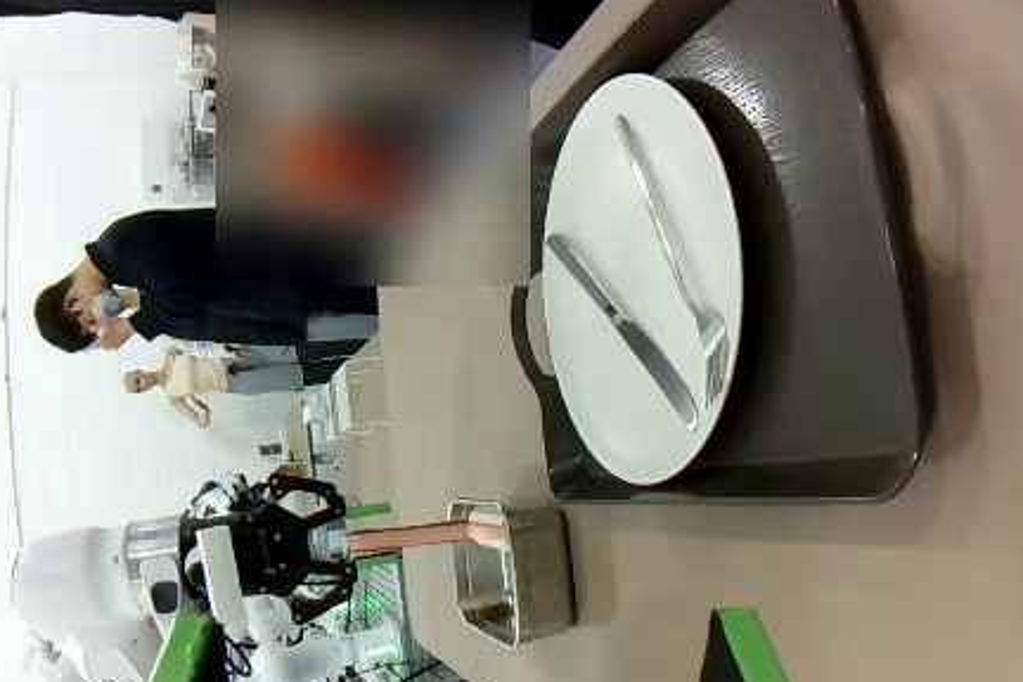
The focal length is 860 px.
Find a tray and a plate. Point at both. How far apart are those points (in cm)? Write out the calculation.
Tray: pixel (749, 31), depth ≈ 41.8 cm
Plate: pixel (623, 415), depth ≈ 56.5 cm
Gap across the image ≈ 21.5 cm
Depth gap = 56.5 − 41.8 = 14.7 cm
Distance = √(gap across the image² + depth gap²) = √(21.5² + 14.7²) = 26.0 cm
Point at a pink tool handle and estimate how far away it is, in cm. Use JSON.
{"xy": [427, 533], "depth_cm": 75.0}
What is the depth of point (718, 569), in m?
0.50
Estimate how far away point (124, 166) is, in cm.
427.0
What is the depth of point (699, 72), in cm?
46.9
